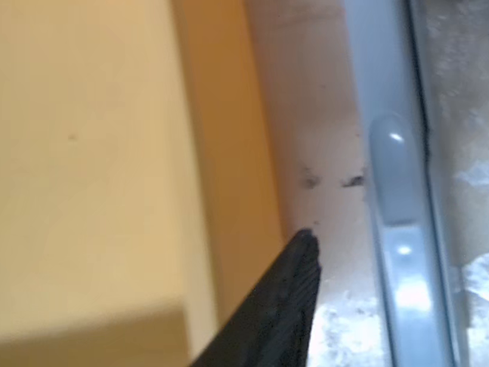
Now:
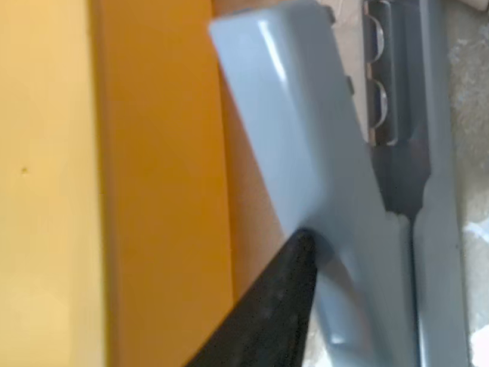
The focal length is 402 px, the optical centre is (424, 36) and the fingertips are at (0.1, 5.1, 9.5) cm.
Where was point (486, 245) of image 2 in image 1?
[472, 189]
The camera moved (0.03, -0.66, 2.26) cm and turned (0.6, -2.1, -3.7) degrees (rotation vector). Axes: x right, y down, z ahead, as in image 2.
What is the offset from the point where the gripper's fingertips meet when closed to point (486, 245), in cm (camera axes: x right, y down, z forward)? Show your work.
In image 1: (472, 189)
Lens distortion: small
With the camera's turn undone = (472, 189) rotated by (-0.6, 2.1, 3.7) degrees = (477, 198)
Disparity in y = 198 - 245 = -47 px
Pixels from centre = 198 - 36 = 162 px
Depth = (focal length · move down - pixels from centre · move ahead) / disparity = (402 · (-0.66) - 162 · 2.26) / (-47) = (-265.32 - 366.12) / (-47) = -631.44 / (-47) = 13.4 cm
Right of the camera ≈ 2.1 cm
Down from the camera ≈ 6.5 cm
From the fingertips = (right, down, depth) - fingertips = (2.1, 6.5, 13.4) - (0.1, 5.1, 9.5) = (2.0, 1.4, 3.9) cm
Is that point where the fingertips would close? no
